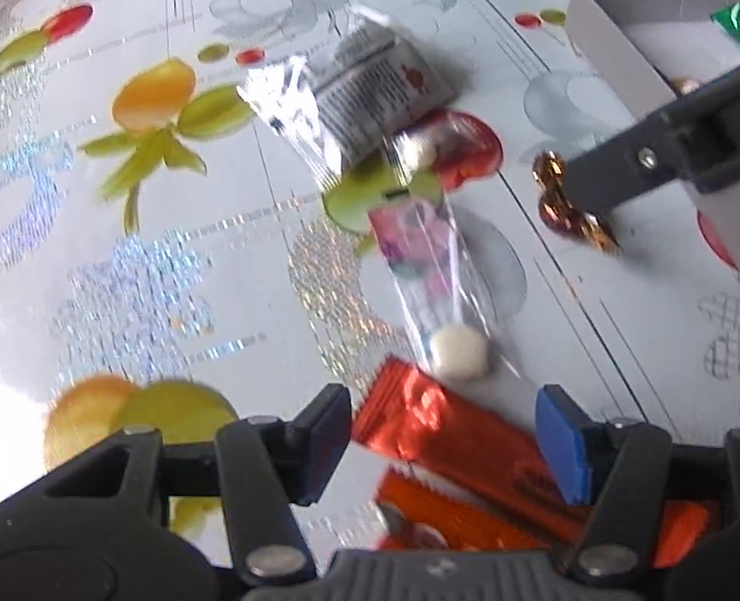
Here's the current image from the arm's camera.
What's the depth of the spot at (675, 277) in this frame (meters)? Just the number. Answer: 0.213
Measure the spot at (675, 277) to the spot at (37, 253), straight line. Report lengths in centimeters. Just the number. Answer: 29.8
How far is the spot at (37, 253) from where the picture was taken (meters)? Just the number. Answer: 0.243
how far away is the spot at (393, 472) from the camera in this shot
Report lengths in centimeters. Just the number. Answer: 17.9
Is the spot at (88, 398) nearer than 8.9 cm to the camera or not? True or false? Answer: false
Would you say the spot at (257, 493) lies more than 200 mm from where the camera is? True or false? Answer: false
